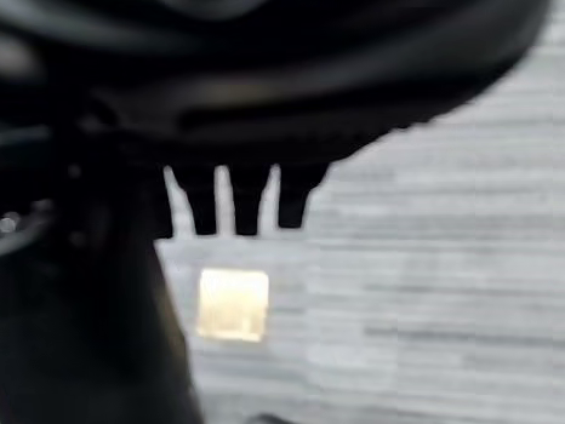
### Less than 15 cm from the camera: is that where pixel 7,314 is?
Yep

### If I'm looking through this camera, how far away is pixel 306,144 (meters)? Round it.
0.07 m

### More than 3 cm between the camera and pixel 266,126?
Yep

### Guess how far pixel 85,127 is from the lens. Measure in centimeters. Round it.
6 cm

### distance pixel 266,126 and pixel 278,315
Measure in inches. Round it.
23 in

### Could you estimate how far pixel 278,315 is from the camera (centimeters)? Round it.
62 cm

